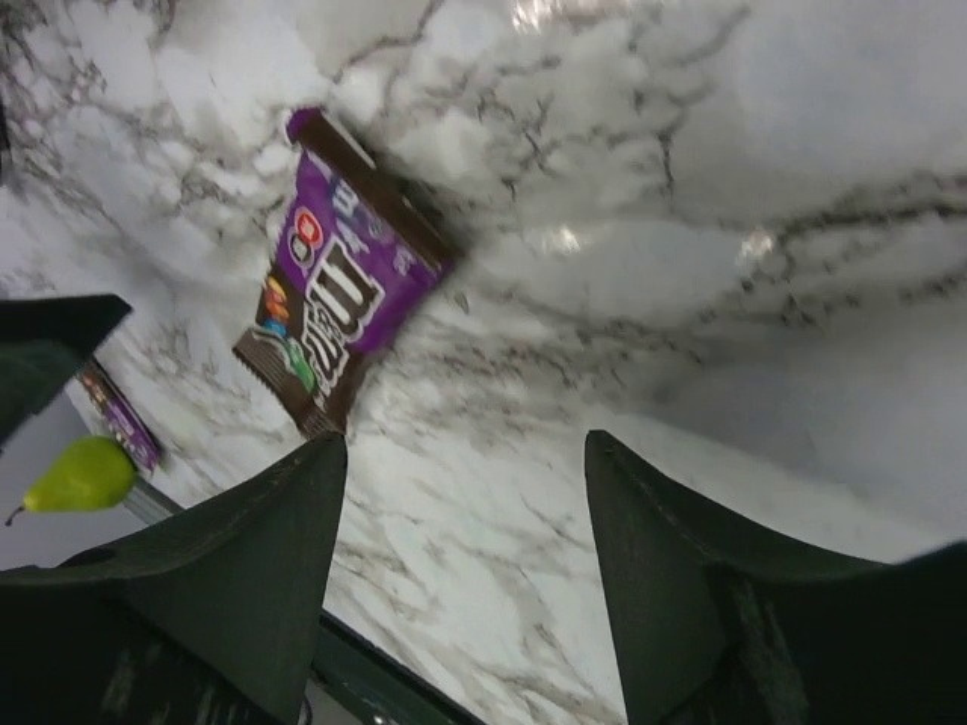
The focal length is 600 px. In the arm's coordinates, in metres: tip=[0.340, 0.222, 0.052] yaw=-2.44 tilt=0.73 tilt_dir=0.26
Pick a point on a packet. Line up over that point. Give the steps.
Packet: pixel (357, 260)
Going straight down, the gripper lands at: (543, 379)
Gap right in the picture ≈ -0.055 m
Gap up in the picture ≈ 0.029 m
Picture right, in the arm's axes = (cos(yaw), sin(yaw)) = (cos(-2.44), sin(-2.44)) = (-0.764, -0.645)
Picture up, in the arm's axes = (-sin(yaw), cos(yaw)) = (0.645, -0.764)
Move = gap right × picture right + gap up × picture up = -0.055 × (-0.764, -0.645) + 0.029 × (0.645, -0.764) = (0.061, 0.013) m
New position = tip + move = (0.340, 0.222) + (0.061, 0.013) = (0.401, 0.235) m
Length of the move = √(0.061² + 0.013²) = 0.062 m
Lined up before the move (within 0.02 m)? 0.062 ≥ 0.02, so no
